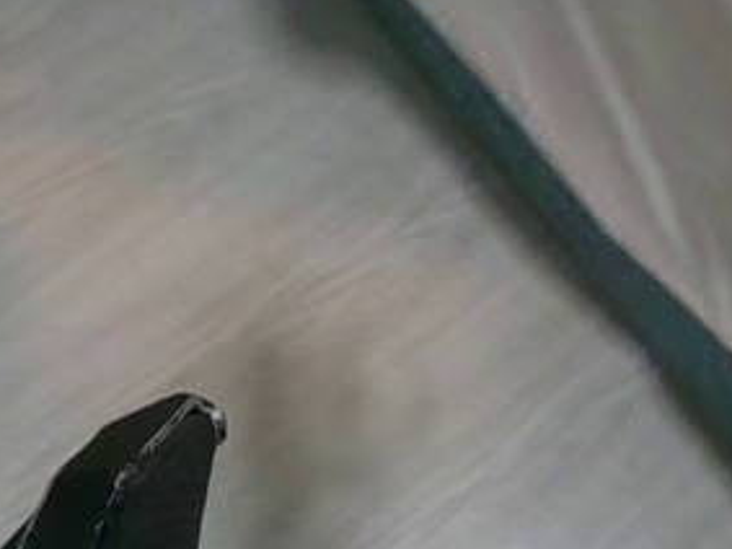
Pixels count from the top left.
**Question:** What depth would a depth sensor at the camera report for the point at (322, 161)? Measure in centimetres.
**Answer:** 77.8 centimeters

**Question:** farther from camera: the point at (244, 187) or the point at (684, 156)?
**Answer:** the point at (244, 187)

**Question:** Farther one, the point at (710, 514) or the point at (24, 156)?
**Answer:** the point at (24, 156)

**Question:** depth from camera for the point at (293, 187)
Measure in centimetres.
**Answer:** 77.0 centimeters

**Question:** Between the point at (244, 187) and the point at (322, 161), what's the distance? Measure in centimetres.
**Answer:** 5.9 centimeters

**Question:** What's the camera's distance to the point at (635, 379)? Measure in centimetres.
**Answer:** 69.6 centimeters

